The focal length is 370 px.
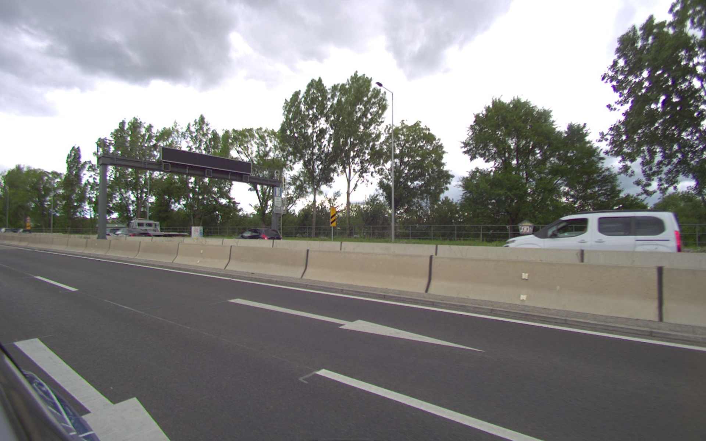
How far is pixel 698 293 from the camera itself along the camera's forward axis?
485cm

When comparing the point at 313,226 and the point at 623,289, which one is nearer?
the point at 623,289

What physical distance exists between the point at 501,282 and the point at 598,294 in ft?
4.59

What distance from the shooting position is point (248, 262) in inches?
435

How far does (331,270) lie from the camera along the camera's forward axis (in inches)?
351

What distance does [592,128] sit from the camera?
27031mm

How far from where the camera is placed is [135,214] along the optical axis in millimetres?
67580

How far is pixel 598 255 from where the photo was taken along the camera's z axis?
8054 millimetres

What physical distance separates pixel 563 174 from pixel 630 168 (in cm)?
402

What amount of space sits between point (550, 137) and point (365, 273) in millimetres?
24057

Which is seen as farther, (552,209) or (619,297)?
(552,209)

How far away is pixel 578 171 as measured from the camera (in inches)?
1040

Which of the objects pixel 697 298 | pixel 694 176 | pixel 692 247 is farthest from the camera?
pixel 694 176

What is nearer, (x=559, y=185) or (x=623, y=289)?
(x=623, y=289)

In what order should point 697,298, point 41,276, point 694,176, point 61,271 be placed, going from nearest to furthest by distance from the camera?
point 697,298
point 41,276
point 61,271
point 694,176

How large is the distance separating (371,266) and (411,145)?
82.9 feet

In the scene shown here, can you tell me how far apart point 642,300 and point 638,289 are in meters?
0.16

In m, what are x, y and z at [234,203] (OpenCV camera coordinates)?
(-19.33, -2.70, 62.51)

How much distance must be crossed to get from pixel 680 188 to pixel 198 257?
104 ft

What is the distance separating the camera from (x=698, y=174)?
2307 centimetres

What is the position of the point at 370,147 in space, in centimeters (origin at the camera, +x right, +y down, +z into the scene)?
(224, -680, 3563)

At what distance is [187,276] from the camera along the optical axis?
10.9 meters

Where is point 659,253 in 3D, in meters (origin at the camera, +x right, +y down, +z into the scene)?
(6.35, 0.68, 7.46)
